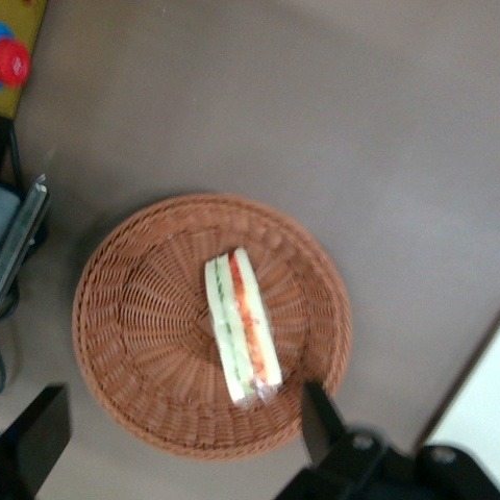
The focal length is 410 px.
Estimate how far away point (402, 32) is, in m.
0.419
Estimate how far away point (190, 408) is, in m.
0.479
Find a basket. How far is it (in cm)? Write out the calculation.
Location: (111, 343)
Edge pixels: (123, 426), (298, 225)
Span in the image = √((298 − 123)² + (426 − 225)²) = 267 px
Real span ≈ 29.1 cm
Distance = focal length × real span ÷ span in the image = 410 × 29.1 ÷ 267 = 44.7 cm
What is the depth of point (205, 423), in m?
0.471
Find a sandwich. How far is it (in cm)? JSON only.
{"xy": [242, 323], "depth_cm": 38.1}
